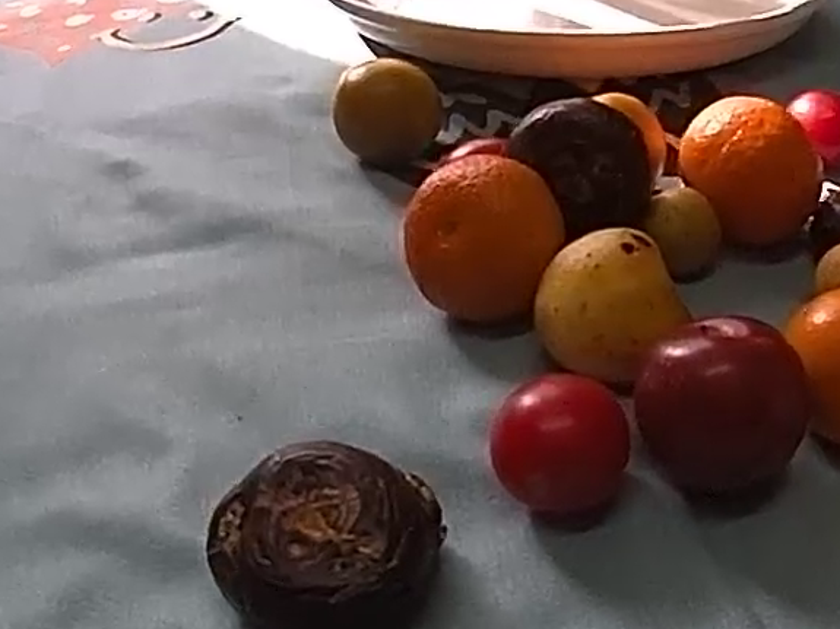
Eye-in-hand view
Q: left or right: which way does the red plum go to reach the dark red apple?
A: right
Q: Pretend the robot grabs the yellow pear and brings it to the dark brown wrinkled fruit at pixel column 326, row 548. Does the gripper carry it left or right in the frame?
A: left
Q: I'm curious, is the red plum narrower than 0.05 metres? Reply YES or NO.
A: YES
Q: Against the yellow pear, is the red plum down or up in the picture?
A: down
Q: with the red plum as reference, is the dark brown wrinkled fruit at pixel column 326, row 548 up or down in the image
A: down
